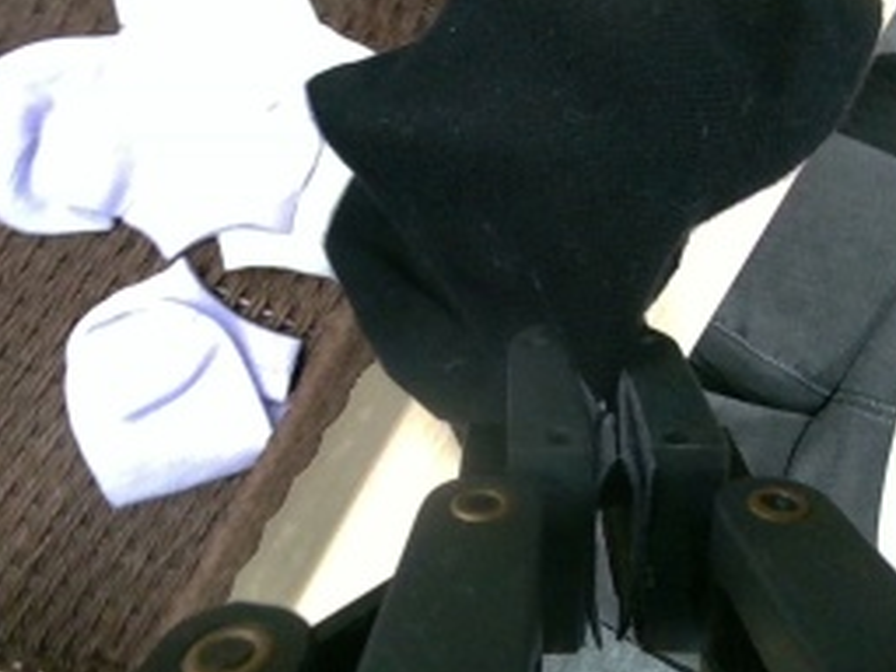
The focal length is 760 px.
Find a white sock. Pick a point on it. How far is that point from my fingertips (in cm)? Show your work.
Where the fingertips would meet: pixel (579, 386), depth ≈ 11.4 cm
White sock: pixel (176, 369), depth ≈ 33.2 cm
Ahead = object depth - fingertip depth = 33.2 - 11.4 = 21.8 cm
Right of the fingertips ≈ -15.8 cm
Down from the fingertips ≈ 0.7 cm
Straight-line distance = sqrt(ahead^2 + right^2 + down^2) = sqrt(21.8^2 + (-15.8)^2 + 0.7^2) = 26.9 cm
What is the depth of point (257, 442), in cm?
33.3
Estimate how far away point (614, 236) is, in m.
0.112
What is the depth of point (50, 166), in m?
0.326
